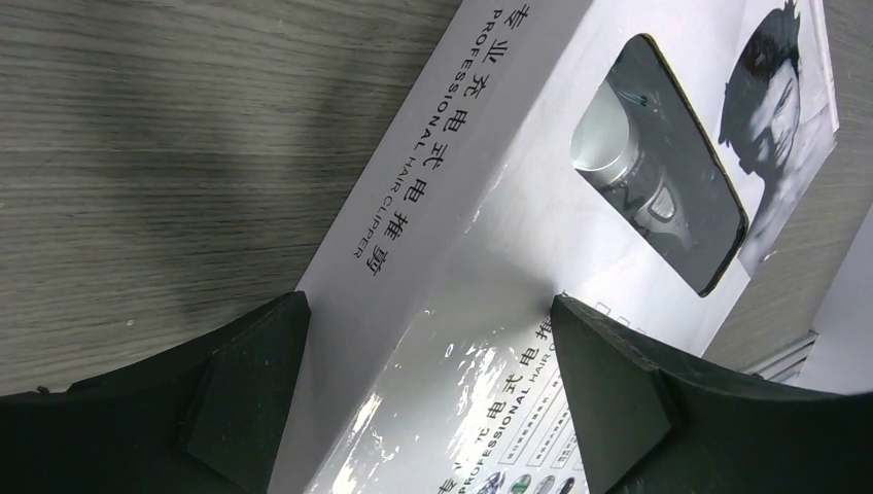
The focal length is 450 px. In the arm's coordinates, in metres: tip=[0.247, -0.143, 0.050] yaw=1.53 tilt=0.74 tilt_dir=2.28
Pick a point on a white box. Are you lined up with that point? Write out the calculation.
White box: at (444, 265)
Going straight down, the gripper lands at: (426, 303)
Error right in the picture: about -0.008 m (measured in the arm's xy plane; from this camera angle, the point appears right of the landing spot)
Error up in the picture: about 0.025 m
Picture right, in the arm's axes = (cos(yaw), sin(yaw)) = (cos(1.53), sin(1.53)) = (0.041, 0.999)
Picture up, in the arm's axes = (-sin(yaw), cos(yaw)) = (-0.999, 0.041)
Move = error right * picture right + error up * picture up = -0.008 * (0.041, 0.999) + 0.025 * (-0.999, 0.041) = (-0.025, -0.007) m
Goal = tip + move = (0.247, -0.143) + (-0.025, -0.007) = (0.222, -0.150) m
Distance to move = sqrt((-0.025)^2 + (-0.007)^2) = 0.026 m
Lined up (within 0.02 m)? 0.026 >= 0.02, so no
